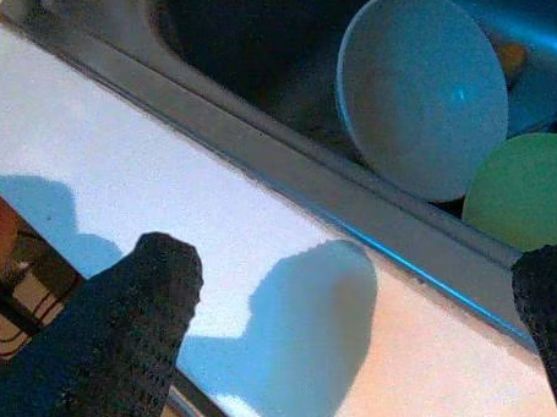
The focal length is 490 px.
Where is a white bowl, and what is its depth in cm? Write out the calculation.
Position in the image: (421, 95)
Edges: (344, 36), (495, 145)
Size in the image = sqrt((495 - 344)**2 + (145 - 36)**2) = 186 px
Real size ~ 14.4 cm
Depth = focal length * real size / size in the image = 490 * 14.4 / 186 = 37.9 cm
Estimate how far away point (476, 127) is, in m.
0.38
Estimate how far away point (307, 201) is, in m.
0.17
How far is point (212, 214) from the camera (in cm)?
17.0
